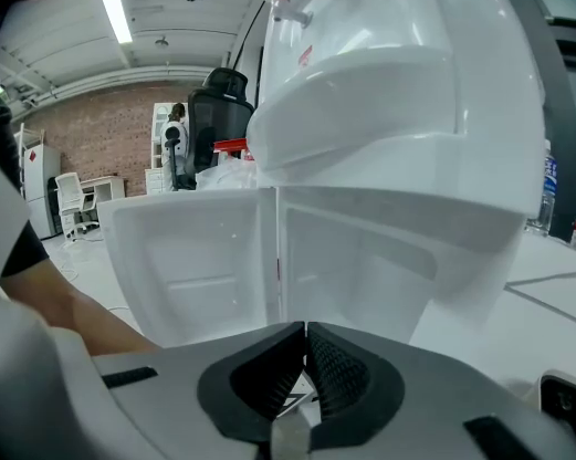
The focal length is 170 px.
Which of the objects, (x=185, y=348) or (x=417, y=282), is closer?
(x=185, y=348)

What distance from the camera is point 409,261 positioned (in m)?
0.231

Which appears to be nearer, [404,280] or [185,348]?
[185,348]

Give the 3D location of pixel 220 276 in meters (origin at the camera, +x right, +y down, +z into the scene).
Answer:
(-0.131, 0.088, 0.308)

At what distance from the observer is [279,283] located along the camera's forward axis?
0.324m

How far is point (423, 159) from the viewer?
4.4 cm

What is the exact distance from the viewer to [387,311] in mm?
274

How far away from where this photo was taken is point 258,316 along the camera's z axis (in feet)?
1.162

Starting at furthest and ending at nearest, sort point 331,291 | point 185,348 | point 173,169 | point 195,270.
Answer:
point 173,169 > point 331,291 > point 195,270 > point 185,348

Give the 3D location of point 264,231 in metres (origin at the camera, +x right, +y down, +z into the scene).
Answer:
(-0.040, 0.003, 0.291)

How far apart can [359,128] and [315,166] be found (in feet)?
0.139

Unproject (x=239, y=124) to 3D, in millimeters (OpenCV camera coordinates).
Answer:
(-379, -794, 1158)

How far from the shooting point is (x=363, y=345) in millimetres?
62

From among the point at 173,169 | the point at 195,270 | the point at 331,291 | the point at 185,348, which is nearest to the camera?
the point at 185,348

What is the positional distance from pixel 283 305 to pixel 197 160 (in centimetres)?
115.6

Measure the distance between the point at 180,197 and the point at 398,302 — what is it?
41.3cm

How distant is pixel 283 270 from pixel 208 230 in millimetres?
150

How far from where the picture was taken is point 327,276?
33.5 centimetres

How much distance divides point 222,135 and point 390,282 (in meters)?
1.340

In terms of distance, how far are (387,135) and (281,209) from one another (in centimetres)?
22.9

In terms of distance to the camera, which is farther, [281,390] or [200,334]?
[200,334]

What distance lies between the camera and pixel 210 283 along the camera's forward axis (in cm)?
30.6

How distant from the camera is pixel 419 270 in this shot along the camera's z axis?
0.213 metres
